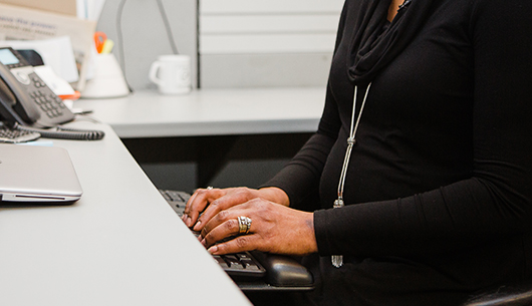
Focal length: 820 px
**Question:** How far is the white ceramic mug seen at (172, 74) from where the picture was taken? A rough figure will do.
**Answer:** 2.3 m

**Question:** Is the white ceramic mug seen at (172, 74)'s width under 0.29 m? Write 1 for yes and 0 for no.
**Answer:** 1

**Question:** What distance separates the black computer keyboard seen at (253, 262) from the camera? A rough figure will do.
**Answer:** 1.2 m

